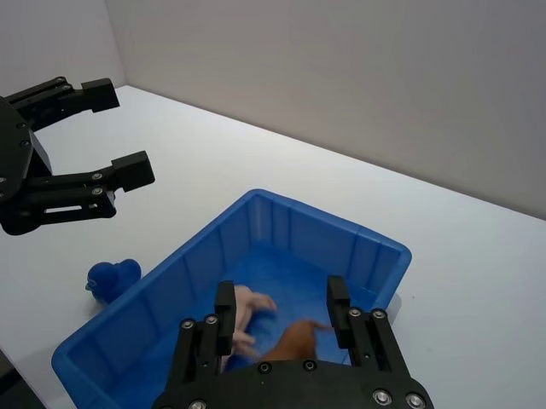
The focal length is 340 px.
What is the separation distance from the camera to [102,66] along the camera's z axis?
783 mm

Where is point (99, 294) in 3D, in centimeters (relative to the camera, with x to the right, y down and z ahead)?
(-16.8, 8.8, 32.7)

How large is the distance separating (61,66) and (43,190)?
710 millimetres

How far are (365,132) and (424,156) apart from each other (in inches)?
3.81

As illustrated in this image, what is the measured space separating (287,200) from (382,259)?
0.11 meters

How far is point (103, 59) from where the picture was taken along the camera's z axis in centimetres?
77.8

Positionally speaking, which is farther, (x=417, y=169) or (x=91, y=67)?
(x=91, y=67)

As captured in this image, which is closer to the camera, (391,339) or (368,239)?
(391,339)

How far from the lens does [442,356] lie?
0.30 metres

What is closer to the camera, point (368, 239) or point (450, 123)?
point (368, 239)

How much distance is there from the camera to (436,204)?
46.7 cm

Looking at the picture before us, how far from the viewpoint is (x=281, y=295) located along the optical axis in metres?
0.35

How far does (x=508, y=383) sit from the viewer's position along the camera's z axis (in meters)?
0.28

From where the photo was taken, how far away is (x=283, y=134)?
0.64 meters

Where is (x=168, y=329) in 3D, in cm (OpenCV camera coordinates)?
(-9.6, 11.6, 31.2)

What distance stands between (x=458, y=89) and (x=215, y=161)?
366 millimetres

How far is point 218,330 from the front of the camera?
14.0 centimetres
